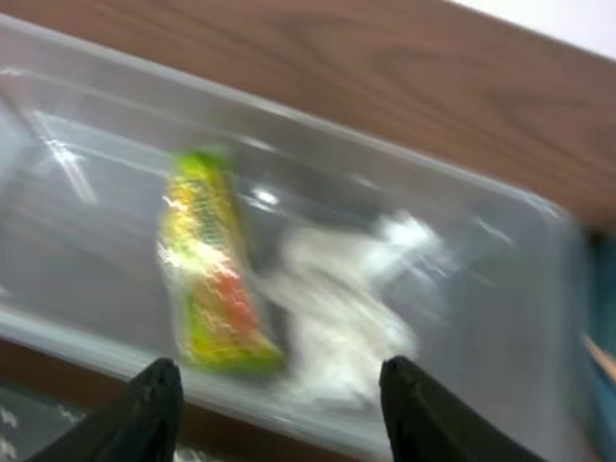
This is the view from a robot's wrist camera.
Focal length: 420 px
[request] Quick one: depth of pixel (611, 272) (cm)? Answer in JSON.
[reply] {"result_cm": 30.7}
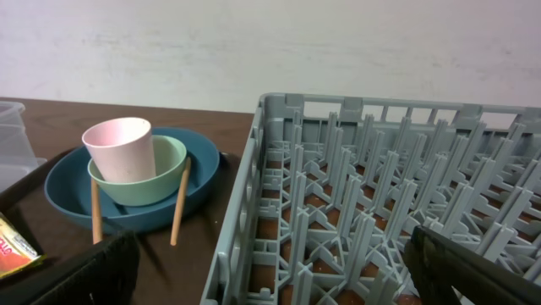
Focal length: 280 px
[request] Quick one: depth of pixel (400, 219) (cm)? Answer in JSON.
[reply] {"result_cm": 28.1}
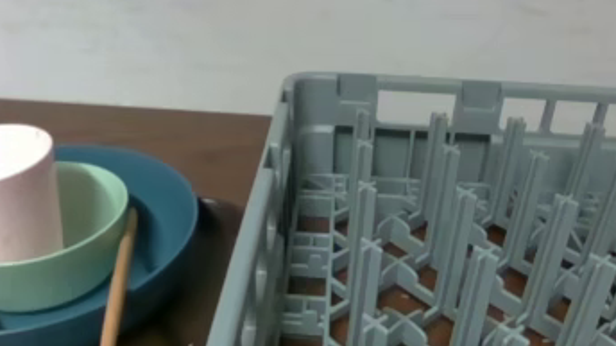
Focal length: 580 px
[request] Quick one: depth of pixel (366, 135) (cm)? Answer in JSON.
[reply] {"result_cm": 45.8}
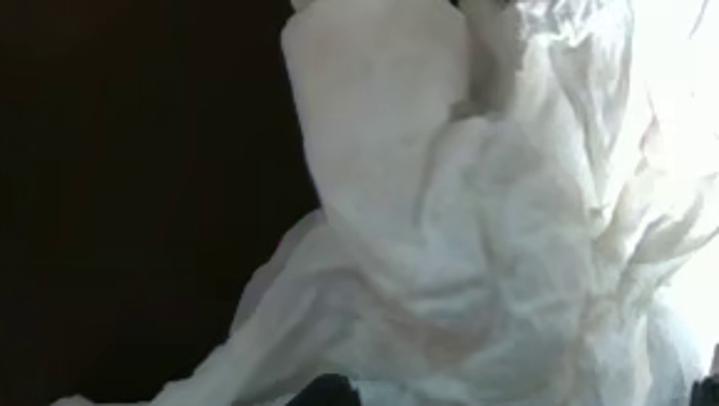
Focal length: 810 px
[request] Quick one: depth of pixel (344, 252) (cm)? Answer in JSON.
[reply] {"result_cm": 9.5}
